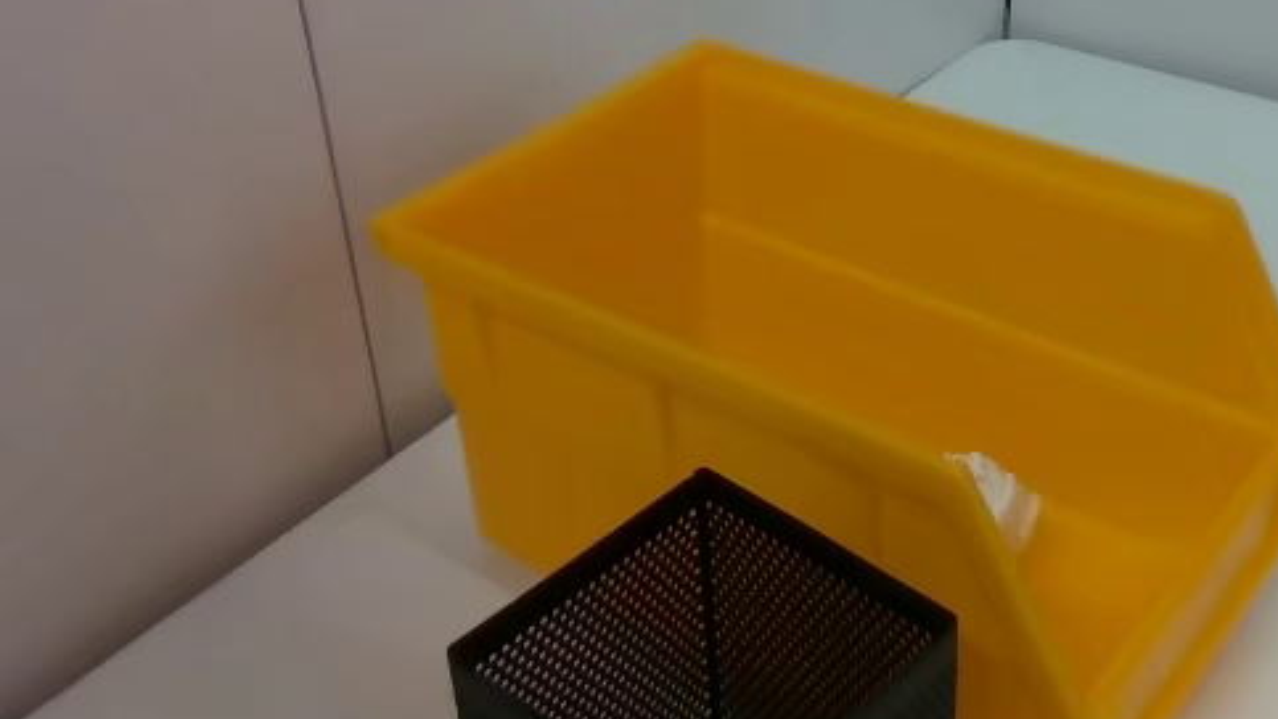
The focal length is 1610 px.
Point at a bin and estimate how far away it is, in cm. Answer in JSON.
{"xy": [808, 286], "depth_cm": 52.0}
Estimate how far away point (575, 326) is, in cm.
39.1
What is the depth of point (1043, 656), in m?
0.344
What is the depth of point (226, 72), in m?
0.444
